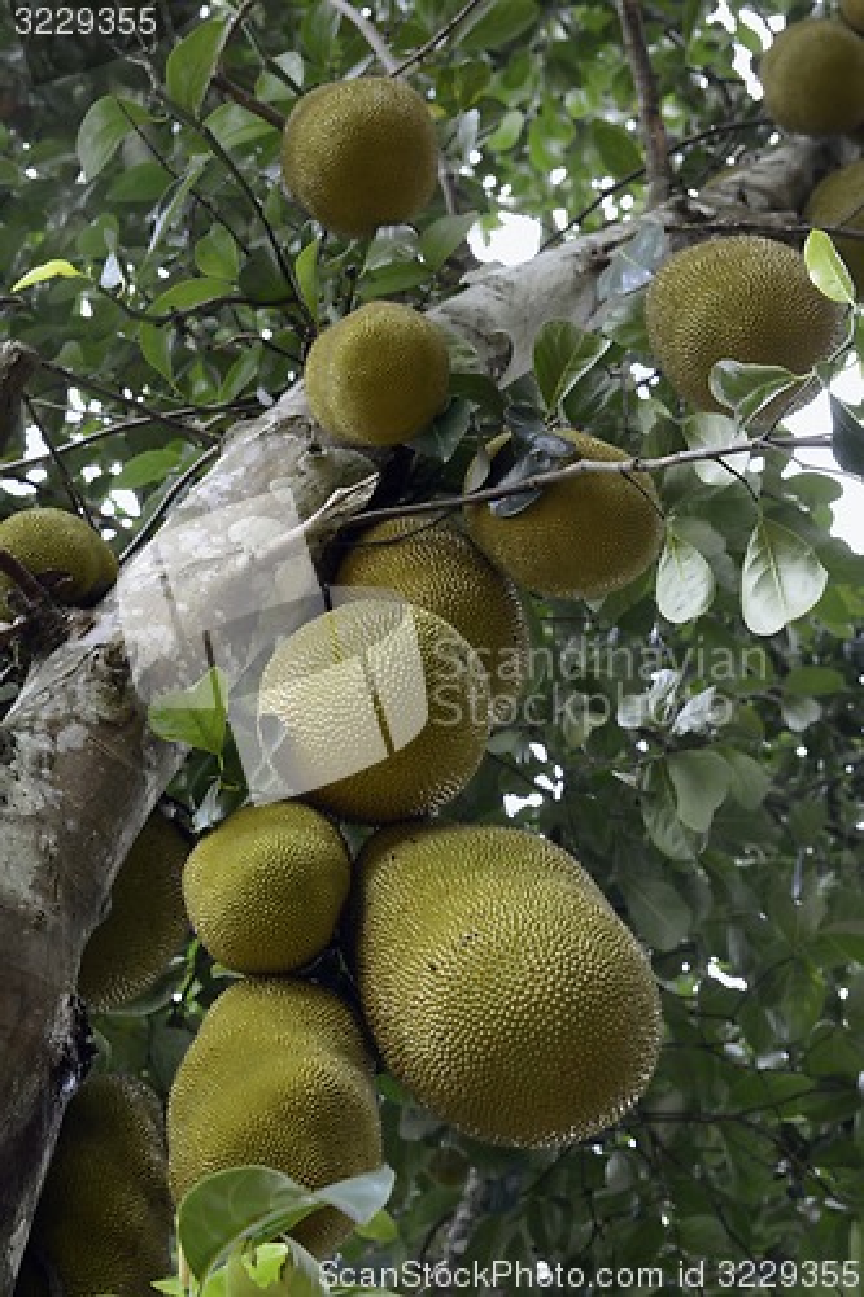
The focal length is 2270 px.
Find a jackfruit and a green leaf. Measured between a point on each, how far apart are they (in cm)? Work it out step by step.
Jackfruit: pixel (502, 984), depth ≈ 194.8 cm
Green leaf: pixel (263, 1210), depth ≈ 162.6 cm
Gap across the image ≈ 21.3 cm
Depth gap = 194.8 - 162.6 = 32.2 cm
Distance = sqrt(gap across the image^2 + depth gap^2) = sqrt(21.3^2 + 32.2^2) = 38.6 cm
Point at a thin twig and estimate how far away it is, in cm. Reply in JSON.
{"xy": [590, 468], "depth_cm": 224.8}
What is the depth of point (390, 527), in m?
2.430
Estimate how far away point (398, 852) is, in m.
2.155
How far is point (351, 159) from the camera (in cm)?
267.5
